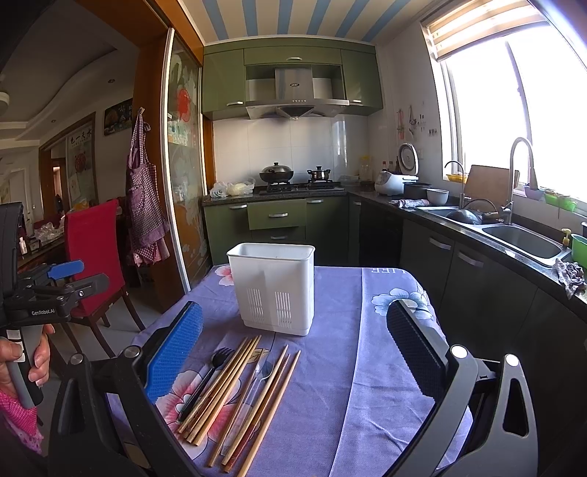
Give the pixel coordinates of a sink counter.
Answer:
(521,239)

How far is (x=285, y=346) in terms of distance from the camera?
14.30 inches

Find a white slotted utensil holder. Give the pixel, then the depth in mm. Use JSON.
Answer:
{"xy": [273, 288], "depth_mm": 366}

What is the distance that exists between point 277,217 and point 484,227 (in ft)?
4.83

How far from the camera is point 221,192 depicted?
2.03 meters

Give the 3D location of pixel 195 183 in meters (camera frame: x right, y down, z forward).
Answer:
(-0.816, -0.498, 1.750)

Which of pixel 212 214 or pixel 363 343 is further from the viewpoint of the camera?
pixel 212 214

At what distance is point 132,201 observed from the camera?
1.12 m

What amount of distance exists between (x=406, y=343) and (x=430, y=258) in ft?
3.13

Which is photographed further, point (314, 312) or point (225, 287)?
point (225, 287)

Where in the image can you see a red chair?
[94,253]

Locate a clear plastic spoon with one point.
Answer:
(262, 371)

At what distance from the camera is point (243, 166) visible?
228.5cm

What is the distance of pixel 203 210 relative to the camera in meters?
1.94

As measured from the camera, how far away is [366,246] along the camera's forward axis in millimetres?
1622

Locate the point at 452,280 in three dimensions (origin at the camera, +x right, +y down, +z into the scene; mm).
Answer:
(621, 147, 701)

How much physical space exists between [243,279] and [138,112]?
149.7 cm

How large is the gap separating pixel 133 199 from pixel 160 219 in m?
0.23

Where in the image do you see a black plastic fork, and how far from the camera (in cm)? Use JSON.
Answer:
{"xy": [206, 378], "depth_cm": 29.0}

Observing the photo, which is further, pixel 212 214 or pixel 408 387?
pixel 212 214

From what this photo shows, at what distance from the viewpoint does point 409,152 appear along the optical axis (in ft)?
4.85

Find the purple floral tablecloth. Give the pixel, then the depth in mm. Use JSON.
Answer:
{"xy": [349, 367], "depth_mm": 307}

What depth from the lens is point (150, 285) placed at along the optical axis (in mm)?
2034
